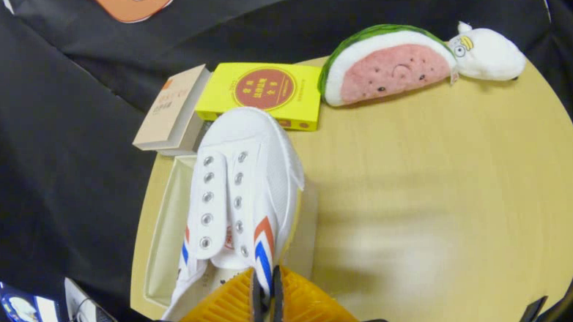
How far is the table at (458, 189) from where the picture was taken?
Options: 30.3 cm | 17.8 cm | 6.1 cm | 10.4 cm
30.3 cm
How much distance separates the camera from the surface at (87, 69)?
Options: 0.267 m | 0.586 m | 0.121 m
0.586 m
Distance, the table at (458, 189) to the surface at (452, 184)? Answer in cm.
1.5 cm
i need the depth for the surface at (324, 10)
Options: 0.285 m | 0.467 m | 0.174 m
0.467 m
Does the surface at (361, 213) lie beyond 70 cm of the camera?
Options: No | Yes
No
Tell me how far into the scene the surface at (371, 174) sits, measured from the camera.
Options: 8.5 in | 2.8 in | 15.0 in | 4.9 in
15.0 in
